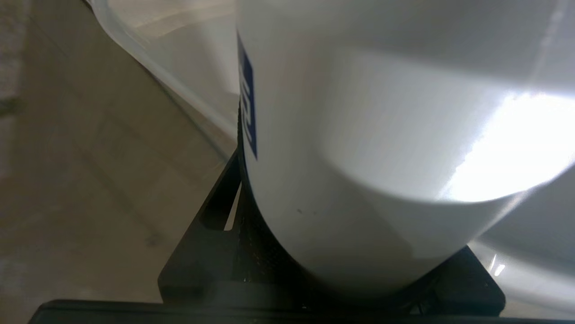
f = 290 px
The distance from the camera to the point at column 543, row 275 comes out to 21.8 cm.
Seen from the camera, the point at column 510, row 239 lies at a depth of 21.2 cm.
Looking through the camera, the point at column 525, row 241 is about 21.2 cm away.
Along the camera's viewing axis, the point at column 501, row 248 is 21.4 cm out.
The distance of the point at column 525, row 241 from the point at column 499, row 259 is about 2.2 cm.
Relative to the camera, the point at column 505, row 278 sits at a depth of 22.1 cm.
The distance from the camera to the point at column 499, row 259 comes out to 21.7 cm.
